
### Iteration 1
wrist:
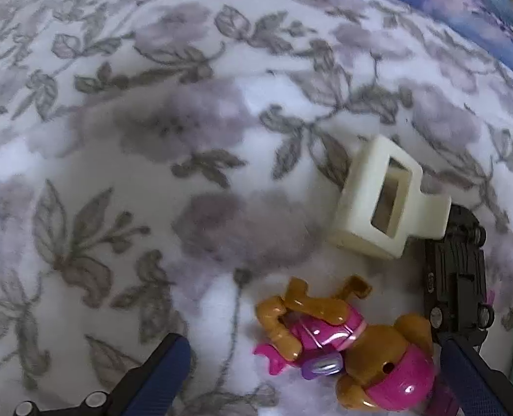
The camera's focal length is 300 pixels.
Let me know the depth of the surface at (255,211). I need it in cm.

14.6

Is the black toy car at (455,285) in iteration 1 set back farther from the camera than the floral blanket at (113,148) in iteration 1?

No.


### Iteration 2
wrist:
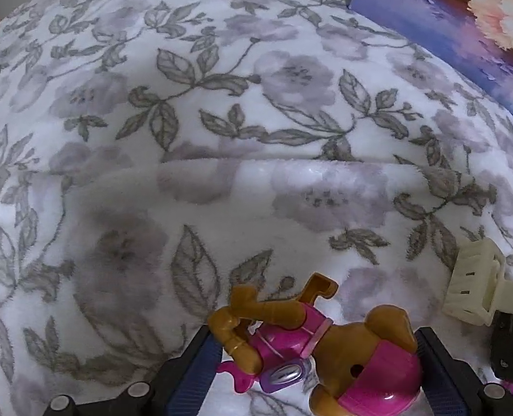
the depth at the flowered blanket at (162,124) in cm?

19.2

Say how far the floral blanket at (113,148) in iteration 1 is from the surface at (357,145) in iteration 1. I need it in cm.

13.8


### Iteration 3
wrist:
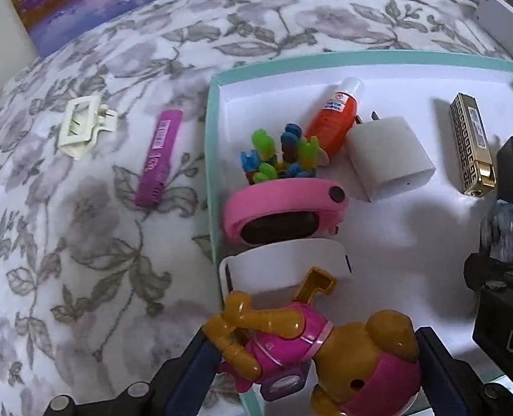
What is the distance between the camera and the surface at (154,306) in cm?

17.4

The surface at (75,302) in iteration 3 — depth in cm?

18.5


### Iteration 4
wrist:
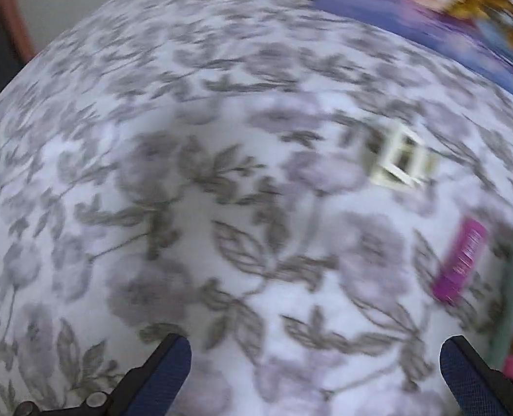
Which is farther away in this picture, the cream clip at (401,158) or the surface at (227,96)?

surface at (227,96)

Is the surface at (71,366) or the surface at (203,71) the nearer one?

surface at (71,366)

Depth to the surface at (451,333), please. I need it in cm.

17.2

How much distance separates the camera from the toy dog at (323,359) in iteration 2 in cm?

9.0

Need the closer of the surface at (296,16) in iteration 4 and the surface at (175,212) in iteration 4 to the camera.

surface at (175,212) in iteration 4

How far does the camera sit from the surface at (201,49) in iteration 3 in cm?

26.5

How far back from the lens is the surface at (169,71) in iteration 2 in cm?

21.4

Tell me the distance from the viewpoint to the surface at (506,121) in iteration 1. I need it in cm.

18.5

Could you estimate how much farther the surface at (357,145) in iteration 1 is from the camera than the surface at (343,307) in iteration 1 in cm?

5.4

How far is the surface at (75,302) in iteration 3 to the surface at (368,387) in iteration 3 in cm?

20.3

